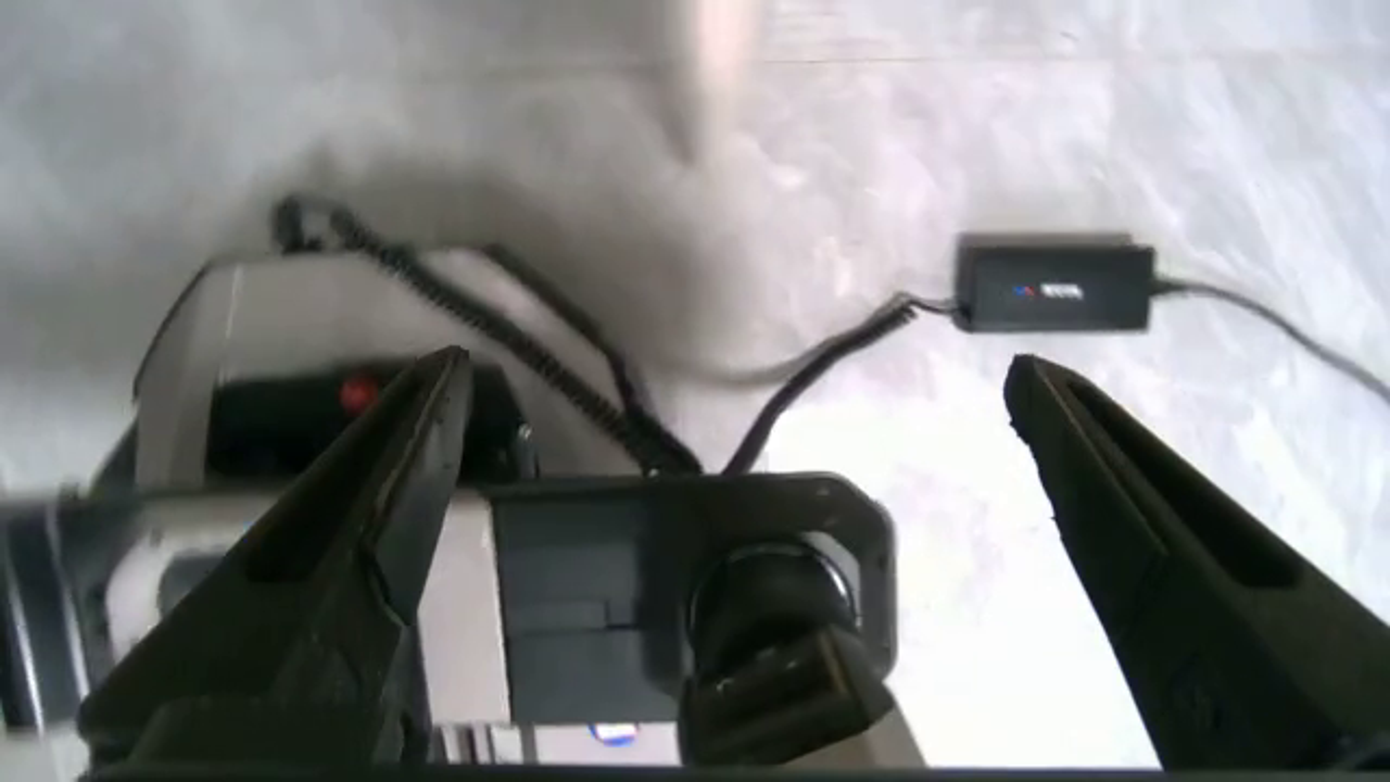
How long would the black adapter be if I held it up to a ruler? 223 millimeters
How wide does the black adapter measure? 111 millimeters
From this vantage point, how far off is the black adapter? 811 millimeters
